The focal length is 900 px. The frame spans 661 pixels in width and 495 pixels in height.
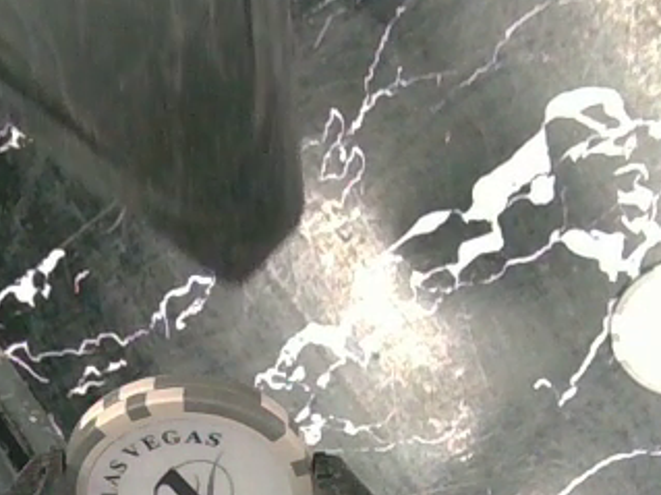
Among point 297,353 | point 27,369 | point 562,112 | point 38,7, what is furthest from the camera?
point 27,369

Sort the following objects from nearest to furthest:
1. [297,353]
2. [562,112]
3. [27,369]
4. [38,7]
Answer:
[38,7] < [562,112] < [297,353] < [27,369]

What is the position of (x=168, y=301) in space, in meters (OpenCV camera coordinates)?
(-0.055, 0.018, 0.303)

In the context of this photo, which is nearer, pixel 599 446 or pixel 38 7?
pixel 38 7

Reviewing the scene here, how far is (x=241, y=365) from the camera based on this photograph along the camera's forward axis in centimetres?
30.0

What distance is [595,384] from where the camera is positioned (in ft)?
0.907

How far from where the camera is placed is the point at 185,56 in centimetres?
9.5

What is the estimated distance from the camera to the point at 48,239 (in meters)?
0.309

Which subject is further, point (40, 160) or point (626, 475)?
point (40, 160)

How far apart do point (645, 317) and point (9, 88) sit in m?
0.217

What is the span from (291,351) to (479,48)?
10.8cm

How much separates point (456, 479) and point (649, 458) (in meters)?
0.057

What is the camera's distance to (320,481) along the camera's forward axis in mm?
125

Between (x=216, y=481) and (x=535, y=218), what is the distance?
0.541 ft

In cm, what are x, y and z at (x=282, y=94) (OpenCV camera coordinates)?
(-0.5, -1.6, 9.9)

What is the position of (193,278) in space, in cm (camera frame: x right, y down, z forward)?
(-4.6, 1.0, 29.9)

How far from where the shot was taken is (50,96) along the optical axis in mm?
94

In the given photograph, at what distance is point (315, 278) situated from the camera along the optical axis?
290 mm

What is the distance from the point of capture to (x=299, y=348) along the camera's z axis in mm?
295

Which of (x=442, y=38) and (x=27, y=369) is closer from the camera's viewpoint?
(x=442, y=38)

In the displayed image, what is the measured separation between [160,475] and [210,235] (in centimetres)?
4.8

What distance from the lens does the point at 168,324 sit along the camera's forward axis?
0.996 ft

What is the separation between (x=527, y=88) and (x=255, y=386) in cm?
12.4
